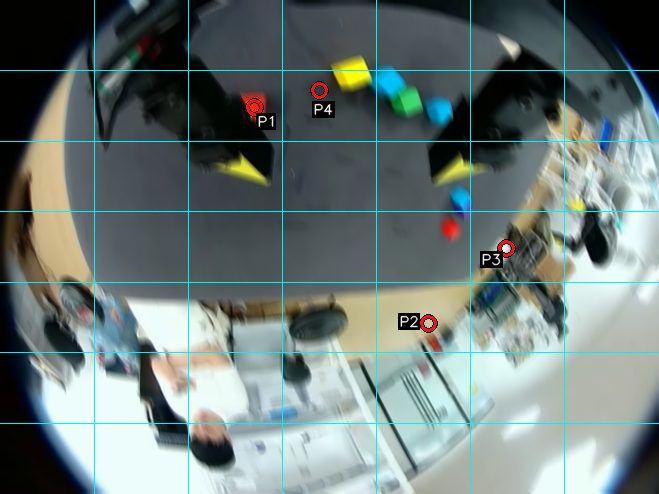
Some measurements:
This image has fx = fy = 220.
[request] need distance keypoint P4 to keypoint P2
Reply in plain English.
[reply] The direct distance between keypoint P4 and keypoint P2 works out to 3888 mm.
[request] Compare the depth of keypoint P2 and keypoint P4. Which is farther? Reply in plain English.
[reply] Of keypoint P2 and keypoint P4, the one with the larger depth is keypoint P2.
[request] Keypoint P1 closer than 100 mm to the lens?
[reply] No.
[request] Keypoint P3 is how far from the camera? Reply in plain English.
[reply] The z-distance from the camera to keypoint P3 is 2096 mm.
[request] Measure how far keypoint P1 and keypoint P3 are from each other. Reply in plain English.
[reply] Keypoint P3 lies at a distance from keypoint P1 of about 2804 mm.
